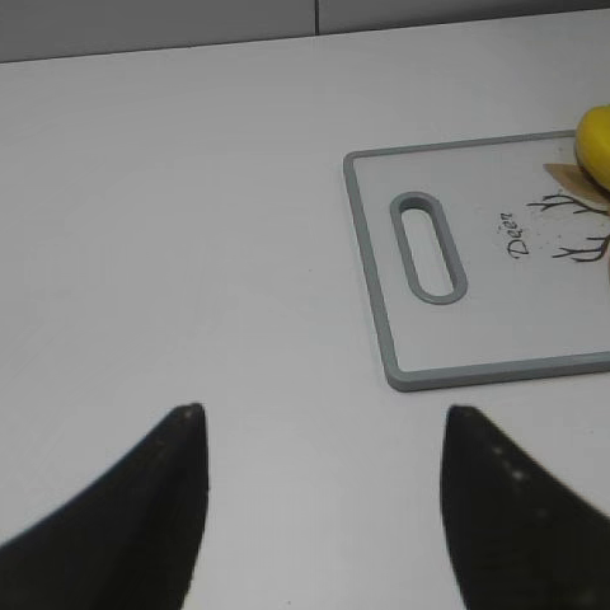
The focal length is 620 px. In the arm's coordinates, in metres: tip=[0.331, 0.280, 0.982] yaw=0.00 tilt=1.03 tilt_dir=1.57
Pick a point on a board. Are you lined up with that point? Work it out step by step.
Board: at (411, 369)
Spot straight below the gripper: below the image
Offset right in the image ≈ 0.057 m
Offset up in the image ≈ 0.149 m
Image right, in the arm's axes = (cos(yaw), sin(yaw)) = (cos(0.00), sin(0.00)) = (1.000, 0.000)
Image up, in the arm's axes = (-sin(yaw), cos(yaw)) = (0.000, 1.000)
Move = offset right · image right + offset up · image up = 0.057 · (1.000, 0.000) + 0.149 · (0.000, 1.000) = (0.057, 0.149) m
Target = tip + move = (0.331, 0.280) + (0.057, 0.149) = (0.388, 0.429) m
Length of the move = √(0.057² + 0.149²) = 0.160 m
Lined up (within 0.02 m)? 0.160 ≥ 0.02, so no
